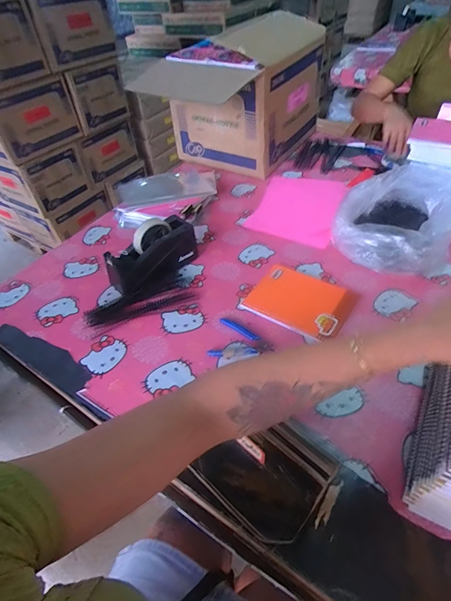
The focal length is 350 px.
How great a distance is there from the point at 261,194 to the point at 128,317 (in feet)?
1.890

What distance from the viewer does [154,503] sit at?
0.809 meters

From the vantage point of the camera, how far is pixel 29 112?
1.628 m

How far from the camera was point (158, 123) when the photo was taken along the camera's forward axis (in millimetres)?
2398

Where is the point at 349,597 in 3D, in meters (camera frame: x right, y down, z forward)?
(0.140, 0.335, 0.390)

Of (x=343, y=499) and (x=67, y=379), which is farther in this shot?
(x=67, y=379)

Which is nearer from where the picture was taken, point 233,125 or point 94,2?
point 233,125

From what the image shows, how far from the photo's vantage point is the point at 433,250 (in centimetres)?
70.3

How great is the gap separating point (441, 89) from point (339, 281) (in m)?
0.911

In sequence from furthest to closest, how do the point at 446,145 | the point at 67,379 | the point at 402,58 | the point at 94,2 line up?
1. the point at 94,2
2. the point at 402,58
3. the point at 446,145
4. the point at 67,379

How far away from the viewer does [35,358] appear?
2.166ft

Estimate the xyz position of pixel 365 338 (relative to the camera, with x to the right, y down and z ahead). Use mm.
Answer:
(136, 37, 336)

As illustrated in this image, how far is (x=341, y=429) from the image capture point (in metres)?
0.526

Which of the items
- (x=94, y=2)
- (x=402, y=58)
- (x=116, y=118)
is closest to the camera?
(x=402, y=58)

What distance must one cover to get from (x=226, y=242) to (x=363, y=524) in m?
0.640

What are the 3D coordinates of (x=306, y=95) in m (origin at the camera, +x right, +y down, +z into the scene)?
(0.268, -0.675, 1.141)

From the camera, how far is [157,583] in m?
0.552

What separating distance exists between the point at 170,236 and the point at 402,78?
1.057 meters

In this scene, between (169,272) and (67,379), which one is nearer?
(67,379)

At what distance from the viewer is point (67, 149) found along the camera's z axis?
191.0 centimetres

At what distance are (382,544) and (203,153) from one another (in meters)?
1.130

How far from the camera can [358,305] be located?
69.1 cm

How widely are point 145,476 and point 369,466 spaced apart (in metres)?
0.352
